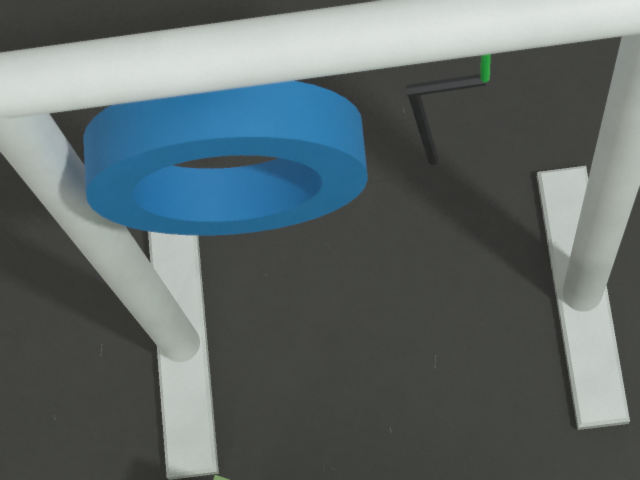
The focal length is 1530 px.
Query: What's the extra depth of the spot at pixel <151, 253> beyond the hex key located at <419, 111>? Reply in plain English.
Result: Something like 33.1 cm.
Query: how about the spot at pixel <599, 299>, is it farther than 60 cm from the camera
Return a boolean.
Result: true
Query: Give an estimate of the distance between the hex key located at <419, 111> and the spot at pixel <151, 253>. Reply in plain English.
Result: Somewhere around 36.6 cm.
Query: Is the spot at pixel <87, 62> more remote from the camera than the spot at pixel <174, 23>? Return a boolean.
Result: false
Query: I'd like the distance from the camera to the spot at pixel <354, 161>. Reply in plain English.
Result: Depth: 59.2 cm.
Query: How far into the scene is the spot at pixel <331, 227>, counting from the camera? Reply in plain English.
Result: Estimated at 95.1 cm.
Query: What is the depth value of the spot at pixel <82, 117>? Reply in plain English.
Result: Roughly 98.8 cm from the viewpoint.
